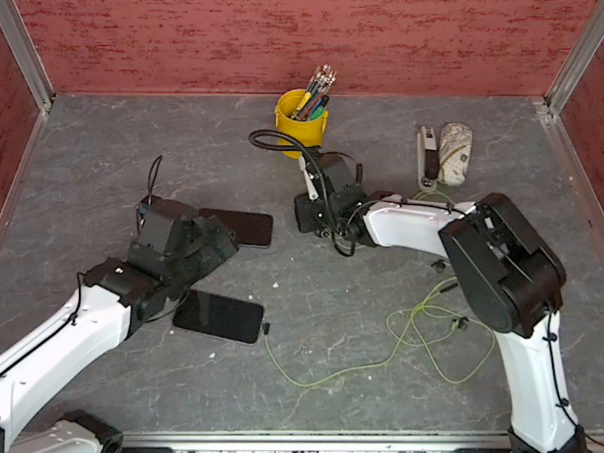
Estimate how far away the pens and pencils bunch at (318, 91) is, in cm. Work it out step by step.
Edges: (306, 118), (329, 64)
Physical size ≈ 11.5 cm
Apparent size = √((329 − 306)² + (118 − 64)²) = 59 px
Focal length ≈ 530 px
Depth = focal length × physical size / apparent size = 530 × 11.5 / 59 = 103.3 cm
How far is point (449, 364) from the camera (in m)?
0.870
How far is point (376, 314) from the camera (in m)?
0.915
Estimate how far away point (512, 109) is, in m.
1.225
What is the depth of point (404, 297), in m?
0.932
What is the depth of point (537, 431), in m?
0.641
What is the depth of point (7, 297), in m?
0.931
